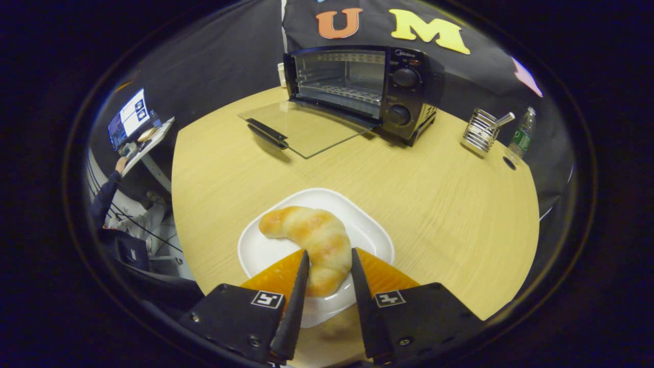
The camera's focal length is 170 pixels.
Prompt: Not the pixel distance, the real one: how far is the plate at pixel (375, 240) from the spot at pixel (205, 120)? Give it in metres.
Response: 0.763

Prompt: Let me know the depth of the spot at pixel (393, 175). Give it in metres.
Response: 0.226

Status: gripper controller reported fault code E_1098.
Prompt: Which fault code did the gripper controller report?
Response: The gripper controller reported fault code E_1098.

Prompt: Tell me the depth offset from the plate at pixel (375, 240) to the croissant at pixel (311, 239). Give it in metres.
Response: -0.030

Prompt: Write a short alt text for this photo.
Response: A robot gripper reaches over a croissant on a white plate, with an open toaster oven behind it on a wooden table.

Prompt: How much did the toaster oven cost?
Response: I can't tell from the photo what the toaster oven cost.

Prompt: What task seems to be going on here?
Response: The gripper seems to be picking up the croissant, perhaps to put it in the open toaster oven.

